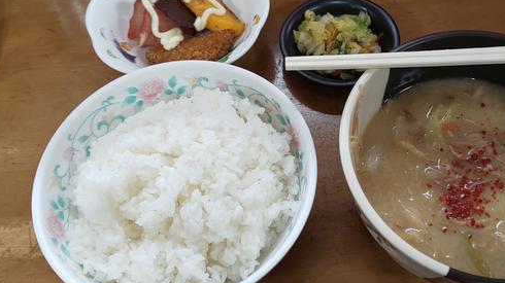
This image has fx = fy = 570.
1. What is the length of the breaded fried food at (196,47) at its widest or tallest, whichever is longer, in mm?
68
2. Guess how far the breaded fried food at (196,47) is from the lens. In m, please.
0.425
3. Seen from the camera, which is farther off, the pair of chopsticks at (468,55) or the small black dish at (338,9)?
small black dish
